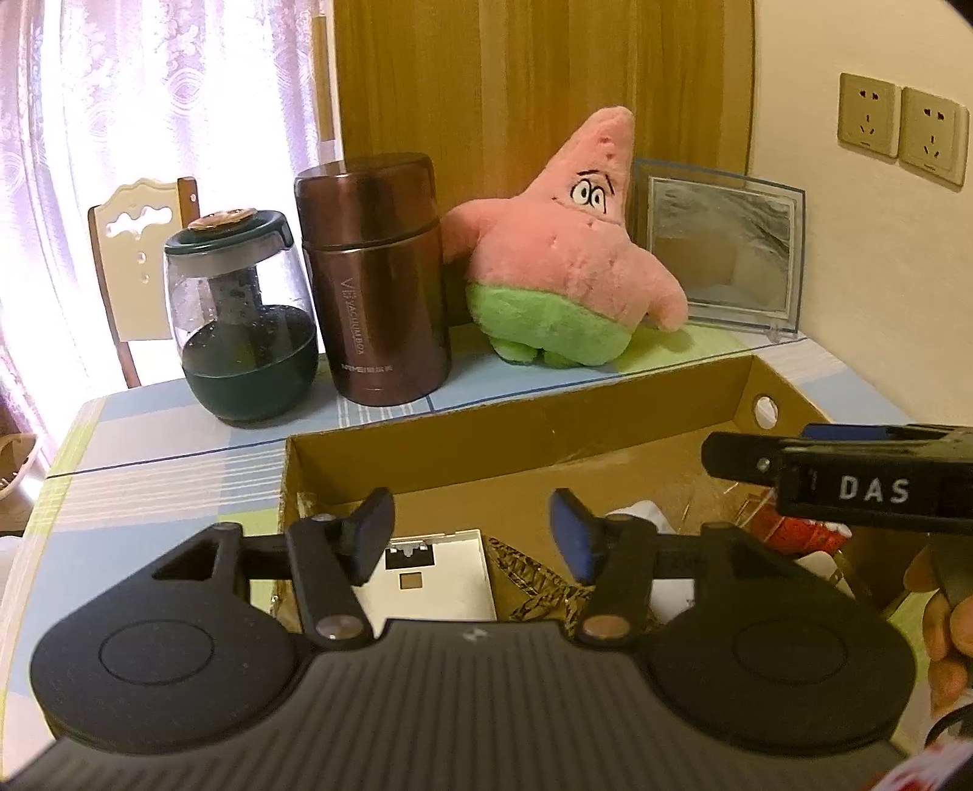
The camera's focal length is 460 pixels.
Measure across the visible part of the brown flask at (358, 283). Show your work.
Physical size ~ 10.3 cm
Opposite edges: (312, 289), (442, 273)
Size in pixels = sqrt((442 - 312)**2 + (289 - 273)**2) = 131 px
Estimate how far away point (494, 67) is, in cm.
34.3
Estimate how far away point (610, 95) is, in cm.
38.5
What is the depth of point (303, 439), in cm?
25.0
